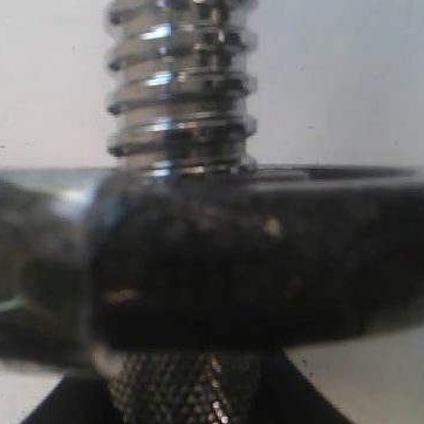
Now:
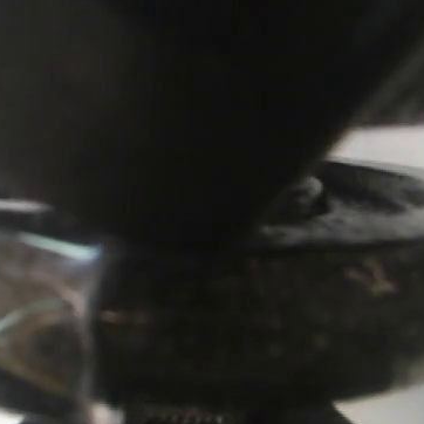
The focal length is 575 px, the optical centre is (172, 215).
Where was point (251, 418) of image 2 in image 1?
on the gripper
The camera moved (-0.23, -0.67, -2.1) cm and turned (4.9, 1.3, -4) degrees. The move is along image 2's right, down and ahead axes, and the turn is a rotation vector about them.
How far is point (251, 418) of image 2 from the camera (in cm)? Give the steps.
Match in image 1: it moves with the camera, so can't triangulate
Depth by eye ~ 8.0 cm
